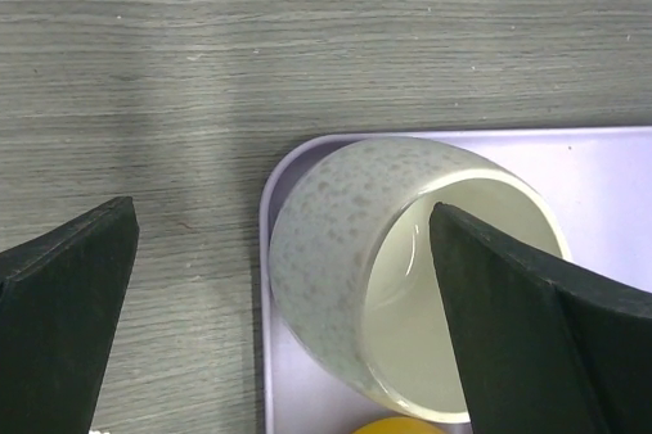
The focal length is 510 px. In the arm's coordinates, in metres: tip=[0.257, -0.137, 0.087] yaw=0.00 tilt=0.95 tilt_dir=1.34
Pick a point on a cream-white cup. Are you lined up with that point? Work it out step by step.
Cream-white cup: at (354, 283)
Going straight down, the gripper lands at: (232, 197)
Offset right in the picture ≈ 0.017 m
Offset up in the picture ≈ -0.019 m
Picture right, in the arm's axes = (cos(yaw), sin(yaw)) = (cos(0.00), sin(0.00)) = (1.000, 0.000)
Picture up, in the arm's axes = (-sin(yaw), cos(yaw)) = (0.000, 1.000)
Move = offset right × picture right + offset up × picture up = 0.017 × (1.000, 0.000) + (-0.019) × (0.000, 1.000) = (0.017, -0.019) m
Goal = tip + move = (0.257, -0.137) + (0.017, -0.019) = (0.274, -0.156) m
Length of the move = √(0.017² + (-0.019)²) = 0.025 m
Lined up (within 0.02 m)? 0.025 ≥ 0.02, so no
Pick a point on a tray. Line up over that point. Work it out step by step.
Tray: at (621, 186)
Going straight down, the gripper lands at: (232, 197)
Offset right in the picture ≈ 0.220 m
Offset up in the picture ≈ 0.004 m
Picture right, in the arm's axes = (cos(yaw), sin(yaw)) = (cos(0.00), sin(0.00)) = (1.000, 0.000)
Picture up, in the arm's axes = (-sin(yaw), cos(yaw)) = (0.000, 1.000)
Move = offset right × picture right + offset up × picture up = 0.220 × (1.000, 0.000) + 0.004 × (0.000, 1.000) = (0.220, 0.004) m
Goal = tip + move = (0.257, -0.137) + (0.220, 0.004) = (0.477, -0.133) m
Length of the move = √(0.220² + 0.004²) = 0.220 m
Already lined up (within 0.02 m)? 0.220 ≥ 0.02, so no
